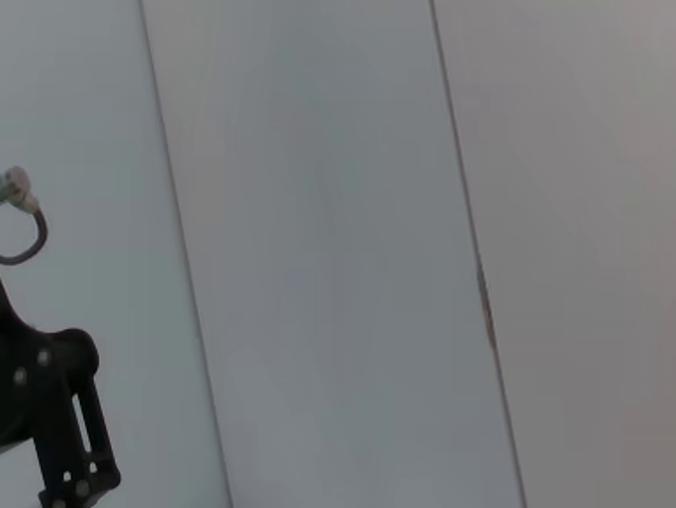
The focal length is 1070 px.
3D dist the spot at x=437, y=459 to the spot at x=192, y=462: 31.3 cm
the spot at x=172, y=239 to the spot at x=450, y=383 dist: 35.9 cm
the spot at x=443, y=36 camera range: 67.9 cm
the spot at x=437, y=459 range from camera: 75.0 cm
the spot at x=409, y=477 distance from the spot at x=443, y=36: 31.5 cm
